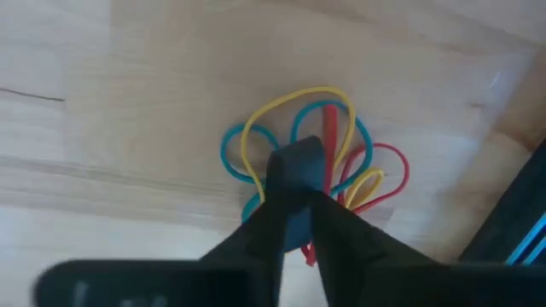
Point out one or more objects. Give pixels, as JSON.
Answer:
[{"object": "red band", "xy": [328, 140]}]

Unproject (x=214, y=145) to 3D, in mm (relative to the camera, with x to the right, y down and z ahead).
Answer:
(-24, -3, 116)

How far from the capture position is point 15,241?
122 mm

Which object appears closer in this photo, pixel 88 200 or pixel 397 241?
pixel 397 241

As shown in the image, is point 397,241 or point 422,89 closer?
point 397,241

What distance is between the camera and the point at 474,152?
142 millimetres

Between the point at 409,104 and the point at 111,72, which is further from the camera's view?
the point at 409,104

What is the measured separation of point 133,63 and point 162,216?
0.069 m

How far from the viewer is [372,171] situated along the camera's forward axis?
0.430ft

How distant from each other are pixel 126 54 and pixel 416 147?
0.430 ft

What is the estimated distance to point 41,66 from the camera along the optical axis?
0.093 meters

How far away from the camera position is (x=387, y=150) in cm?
13.2

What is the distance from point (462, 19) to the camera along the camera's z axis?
0.357 feet

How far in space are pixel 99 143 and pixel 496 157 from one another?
0.192 m

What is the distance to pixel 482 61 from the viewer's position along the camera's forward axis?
11.9 cm

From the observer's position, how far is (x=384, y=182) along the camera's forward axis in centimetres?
14.1

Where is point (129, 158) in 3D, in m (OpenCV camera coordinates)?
(-0.058, 0.002, 0.113)
